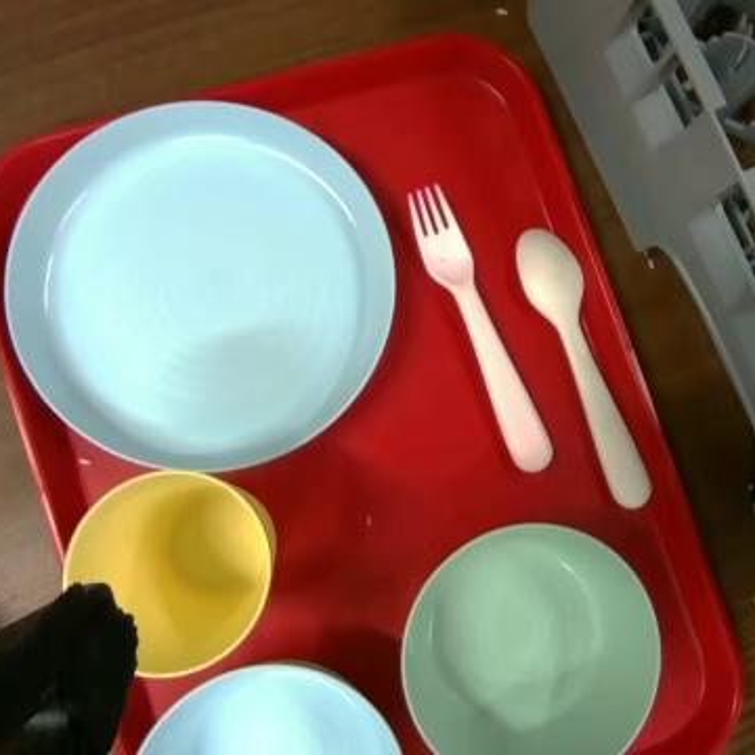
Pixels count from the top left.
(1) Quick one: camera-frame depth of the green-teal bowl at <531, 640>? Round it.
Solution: 35 centimeters.
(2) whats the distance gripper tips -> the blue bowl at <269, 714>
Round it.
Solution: 28 centimeters.
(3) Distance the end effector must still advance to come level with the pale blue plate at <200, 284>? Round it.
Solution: 26 centimeters.
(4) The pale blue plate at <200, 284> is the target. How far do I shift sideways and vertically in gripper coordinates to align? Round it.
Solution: Left by 13 centimeters; down by 4 centimeters.
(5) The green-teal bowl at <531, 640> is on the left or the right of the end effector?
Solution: Right.
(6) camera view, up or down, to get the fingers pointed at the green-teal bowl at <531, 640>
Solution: Down.
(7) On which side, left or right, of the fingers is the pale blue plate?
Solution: Left.
